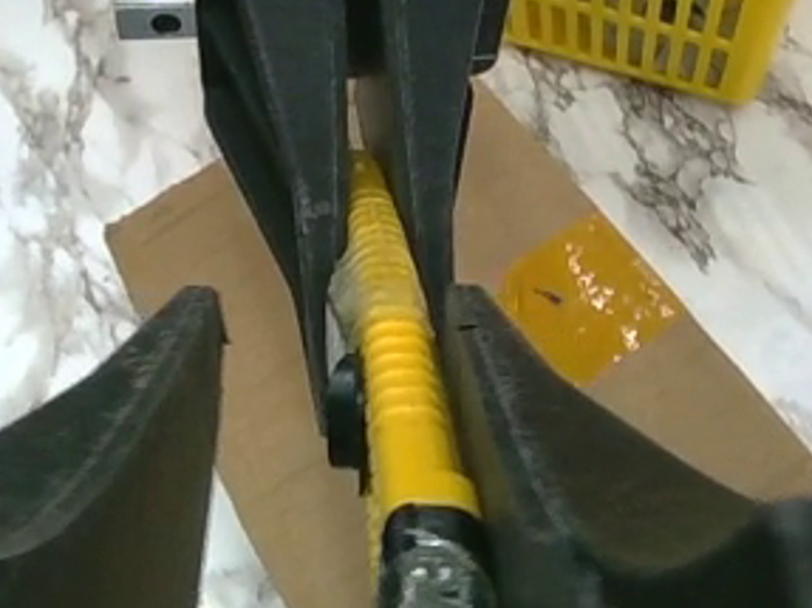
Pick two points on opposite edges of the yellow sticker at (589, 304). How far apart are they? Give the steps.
True size ≈ 4.6 cm
Endpoints: (541, 247), (630, 353)
Apparent size = sqrt((630 - 541)^2 + (353 - 247)^2) = 138 px
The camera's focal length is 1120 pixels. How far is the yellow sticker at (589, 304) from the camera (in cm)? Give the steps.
Depth = focal length * true size / apparent size = 1120 * 4.6 / 138 = 37.3 cm
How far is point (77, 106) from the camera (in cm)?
69.0
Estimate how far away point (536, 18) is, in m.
0.609
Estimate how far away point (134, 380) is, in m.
0.110
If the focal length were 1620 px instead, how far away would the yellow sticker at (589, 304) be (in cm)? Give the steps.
Depth = focal length * true size / apparent size = 1620 * 4.6 / 138 = 54.0 cm
